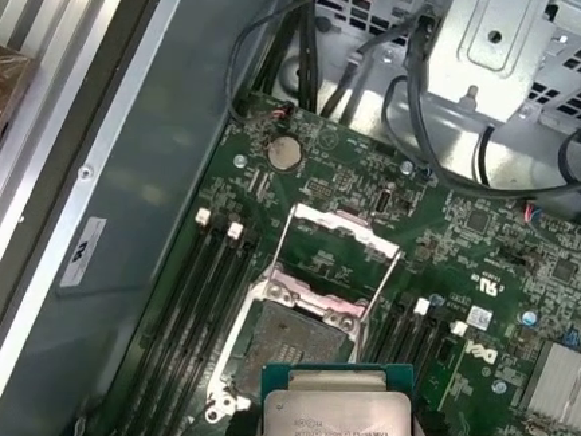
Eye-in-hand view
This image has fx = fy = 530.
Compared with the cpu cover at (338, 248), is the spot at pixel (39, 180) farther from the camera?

Nope.

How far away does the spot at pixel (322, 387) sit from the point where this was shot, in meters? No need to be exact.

0.17 m.

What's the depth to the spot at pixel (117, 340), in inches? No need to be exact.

12 in.

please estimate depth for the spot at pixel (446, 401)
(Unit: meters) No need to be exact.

0.31 m.

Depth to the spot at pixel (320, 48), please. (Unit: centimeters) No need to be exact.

35 cm.

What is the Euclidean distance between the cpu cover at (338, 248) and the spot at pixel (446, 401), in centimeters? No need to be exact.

11 cm.

